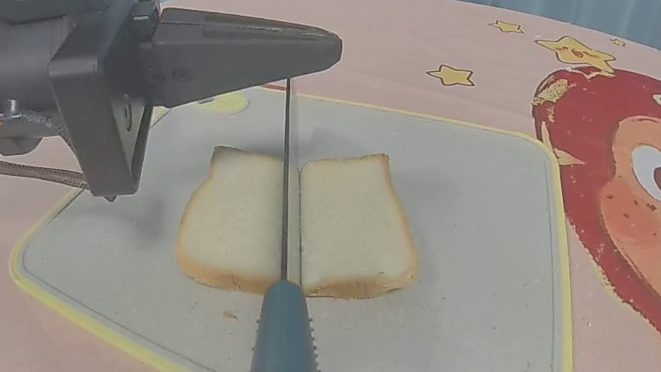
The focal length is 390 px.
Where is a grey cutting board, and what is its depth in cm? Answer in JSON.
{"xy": [462, 358], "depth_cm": 13.0}
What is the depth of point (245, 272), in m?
0.152
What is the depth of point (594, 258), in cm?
15.5
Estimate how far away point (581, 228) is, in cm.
16.8
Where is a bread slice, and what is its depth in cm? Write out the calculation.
Location: (351, 216)
Opposite edges: (303, 232), (407, 222)
Apparent span = √((407 − 303)² + (232 − 222)²) = 104 px
Physical span ≈ 4.4 cm
Depth = focal length × physical span / apparent span = 390 × 4.4 / 104 = 16.5 cm
